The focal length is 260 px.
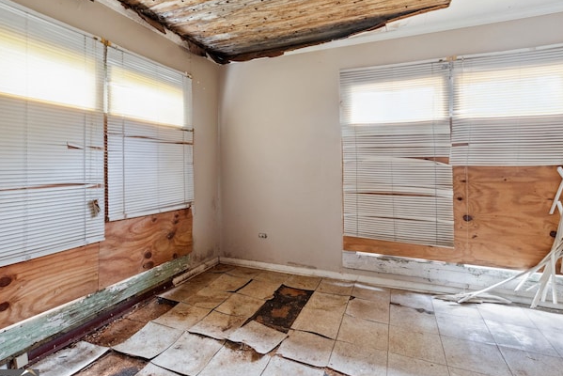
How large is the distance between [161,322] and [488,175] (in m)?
3.38

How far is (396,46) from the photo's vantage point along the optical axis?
284 centimetres

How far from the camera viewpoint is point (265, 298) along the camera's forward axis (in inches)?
107

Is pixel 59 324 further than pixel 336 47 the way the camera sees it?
No

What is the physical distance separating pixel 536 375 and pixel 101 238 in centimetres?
333

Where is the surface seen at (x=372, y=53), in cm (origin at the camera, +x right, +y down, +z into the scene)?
(102, -151, 292)

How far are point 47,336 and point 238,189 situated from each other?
7.58ft

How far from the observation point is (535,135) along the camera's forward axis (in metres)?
2.44

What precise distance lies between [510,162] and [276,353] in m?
2.74

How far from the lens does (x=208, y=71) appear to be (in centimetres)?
347

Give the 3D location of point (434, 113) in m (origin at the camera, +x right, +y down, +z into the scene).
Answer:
(1.59, -0.77, 2.71)

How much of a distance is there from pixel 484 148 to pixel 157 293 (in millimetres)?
3668

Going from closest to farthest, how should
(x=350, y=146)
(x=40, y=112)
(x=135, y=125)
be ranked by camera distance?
(x=40, y=112) → (x=135, y=125) → (x=350, y=146)

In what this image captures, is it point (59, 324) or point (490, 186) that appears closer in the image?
point (59, 324)

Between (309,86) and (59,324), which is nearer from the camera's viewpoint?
(59,324)

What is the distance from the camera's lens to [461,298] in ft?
8.53

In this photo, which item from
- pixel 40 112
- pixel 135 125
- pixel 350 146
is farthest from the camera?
pixel 350 146

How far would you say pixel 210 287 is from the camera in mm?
2950

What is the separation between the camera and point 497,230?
8.47 ft

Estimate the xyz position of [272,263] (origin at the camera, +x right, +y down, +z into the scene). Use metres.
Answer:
(-0.12, 1.00, 3.45)

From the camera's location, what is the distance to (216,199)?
3674 mm

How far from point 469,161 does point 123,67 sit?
11.3ft

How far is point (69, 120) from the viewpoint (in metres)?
2.00
